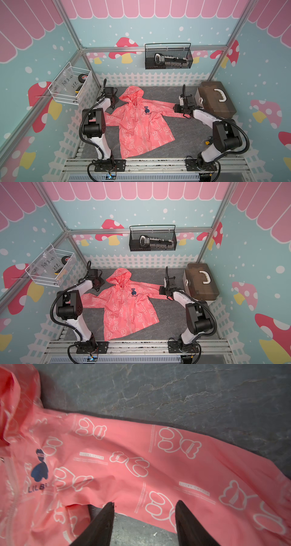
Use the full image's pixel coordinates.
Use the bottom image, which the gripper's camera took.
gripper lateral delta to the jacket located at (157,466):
0.022 metres right
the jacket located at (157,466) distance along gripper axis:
0.082 metres
